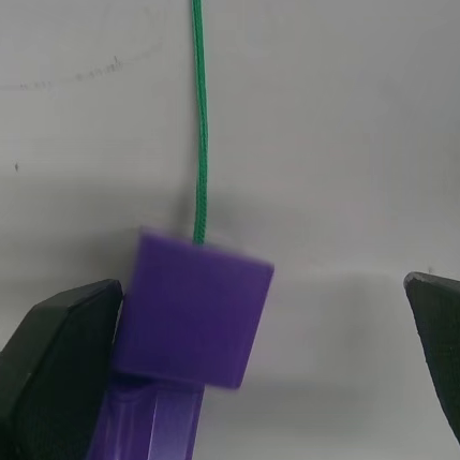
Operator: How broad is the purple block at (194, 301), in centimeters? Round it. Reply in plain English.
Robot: For the purple block at (194, 301), the width is 3 cm.
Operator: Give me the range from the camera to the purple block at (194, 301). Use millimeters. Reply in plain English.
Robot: The distance from the camera to the purple block at (194, 301) is 86 mm.
